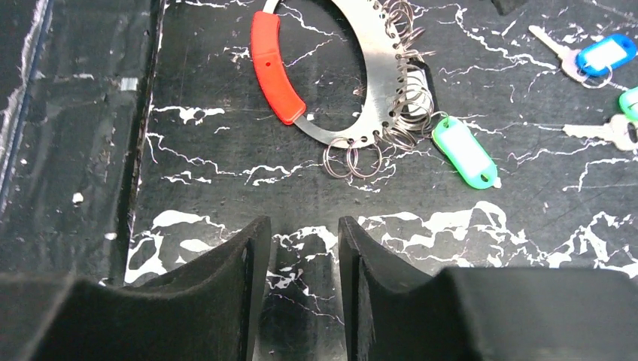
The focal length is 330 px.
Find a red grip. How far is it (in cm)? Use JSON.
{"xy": [287, 103], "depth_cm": 19.5}
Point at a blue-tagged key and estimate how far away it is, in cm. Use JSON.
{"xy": [610, 53], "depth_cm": 22.5}
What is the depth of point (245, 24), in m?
0.215
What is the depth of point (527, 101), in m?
0.215
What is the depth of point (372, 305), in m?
0.063
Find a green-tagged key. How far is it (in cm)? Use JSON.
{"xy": [455, 141], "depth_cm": 19.8}
